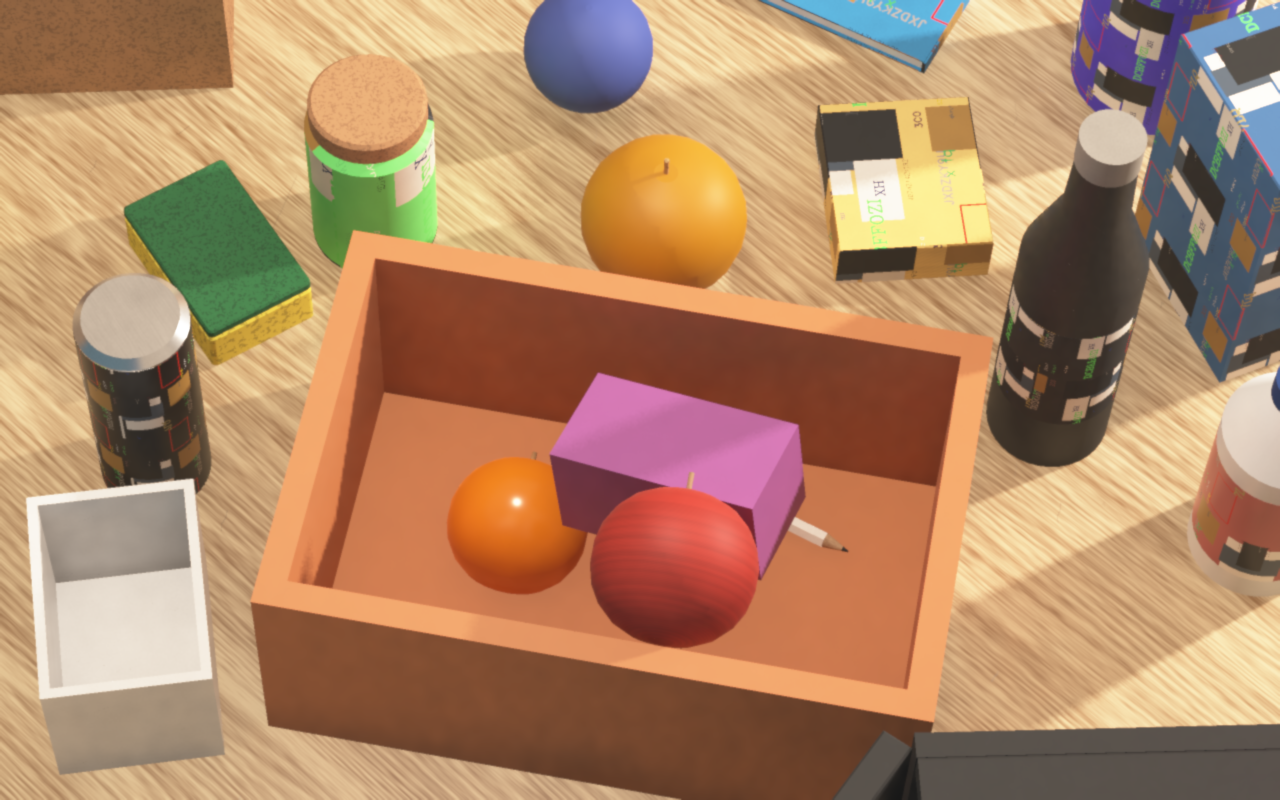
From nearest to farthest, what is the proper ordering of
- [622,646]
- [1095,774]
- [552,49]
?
[1095,774] → [622,646] → [552,49]

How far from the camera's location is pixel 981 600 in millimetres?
1664

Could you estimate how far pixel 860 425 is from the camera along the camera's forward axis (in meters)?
1.659

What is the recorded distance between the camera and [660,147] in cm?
170.9

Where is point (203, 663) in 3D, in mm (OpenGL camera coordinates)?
(-194, -117, -1550)

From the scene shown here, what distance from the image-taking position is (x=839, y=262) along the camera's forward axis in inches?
68.53

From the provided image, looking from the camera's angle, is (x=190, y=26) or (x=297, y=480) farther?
(x=190, y=26)

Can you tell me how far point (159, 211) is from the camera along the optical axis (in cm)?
173.1

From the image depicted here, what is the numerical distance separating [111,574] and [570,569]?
219 mm

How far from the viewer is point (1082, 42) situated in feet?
5.883

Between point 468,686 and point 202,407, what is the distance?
0.202 meters

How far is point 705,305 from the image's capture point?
1605mm

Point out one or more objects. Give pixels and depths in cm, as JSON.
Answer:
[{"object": "sponge", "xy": [220, 261], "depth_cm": 171.6}, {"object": "box", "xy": [902, 190], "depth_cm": 175.3}]

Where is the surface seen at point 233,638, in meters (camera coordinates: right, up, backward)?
(-0.191, -0.112, -1.643)

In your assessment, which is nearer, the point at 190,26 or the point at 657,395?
the point at 657,395

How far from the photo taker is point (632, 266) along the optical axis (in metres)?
1.702

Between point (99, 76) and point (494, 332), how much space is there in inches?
11.41

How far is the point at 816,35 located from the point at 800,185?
3.85 inches
